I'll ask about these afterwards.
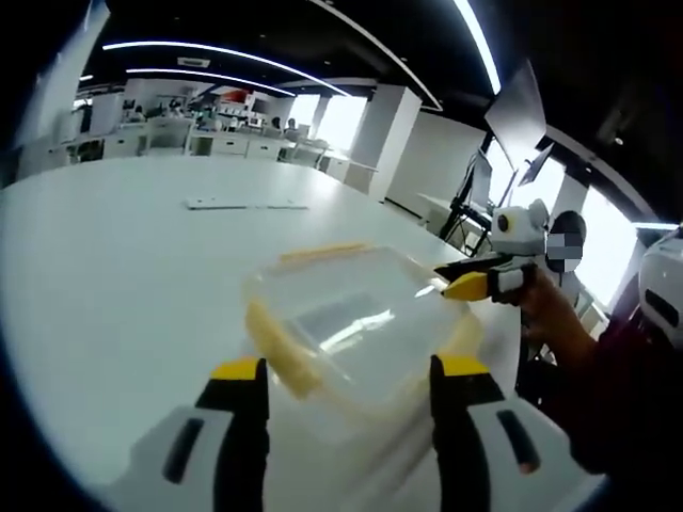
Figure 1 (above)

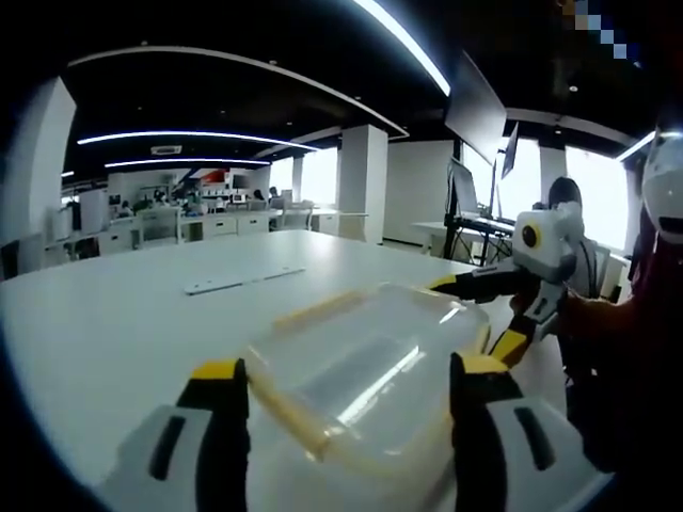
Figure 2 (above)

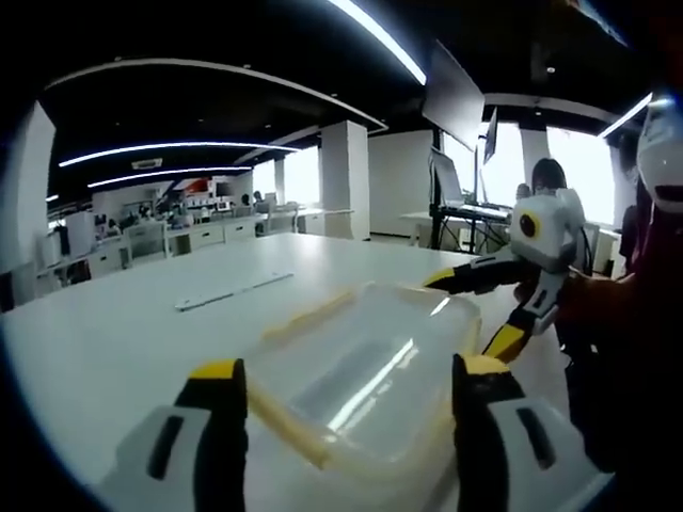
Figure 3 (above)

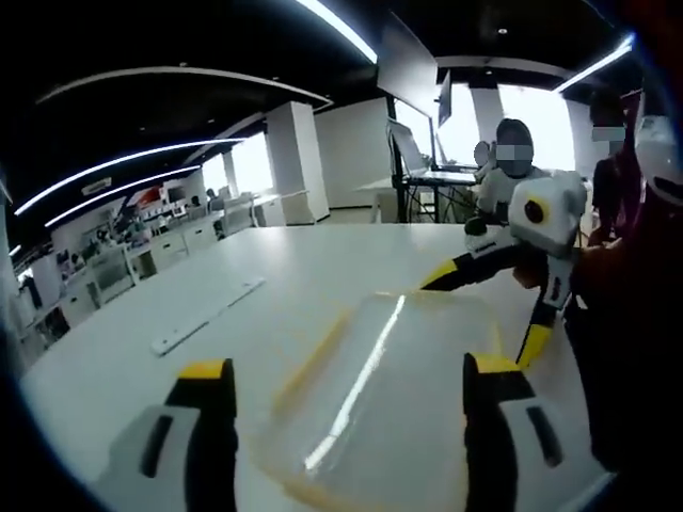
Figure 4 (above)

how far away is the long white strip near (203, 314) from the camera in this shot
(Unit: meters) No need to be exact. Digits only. 0.4
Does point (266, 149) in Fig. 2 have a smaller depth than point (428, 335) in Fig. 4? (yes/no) no
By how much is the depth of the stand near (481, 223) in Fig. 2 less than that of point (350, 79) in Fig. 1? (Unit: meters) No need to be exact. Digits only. 3.4
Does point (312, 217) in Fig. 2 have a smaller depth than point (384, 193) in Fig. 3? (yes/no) yes
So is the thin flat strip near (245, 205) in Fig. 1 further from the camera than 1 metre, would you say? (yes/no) no
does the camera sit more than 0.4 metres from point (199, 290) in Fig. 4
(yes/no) yes
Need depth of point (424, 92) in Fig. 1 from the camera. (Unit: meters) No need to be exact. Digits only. 3.5
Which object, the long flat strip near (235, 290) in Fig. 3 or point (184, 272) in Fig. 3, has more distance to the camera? point (184, 272) in Fig. 3
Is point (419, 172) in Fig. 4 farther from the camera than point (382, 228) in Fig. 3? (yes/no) no
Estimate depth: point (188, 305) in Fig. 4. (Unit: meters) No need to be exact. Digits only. 0.4
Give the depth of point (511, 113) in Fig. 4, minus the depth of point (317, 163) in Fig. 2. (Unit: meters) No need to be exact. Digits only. -2.9
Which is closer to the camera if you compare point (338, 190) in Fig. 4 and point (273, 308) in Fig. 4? point (273, 308) in Fig. 4
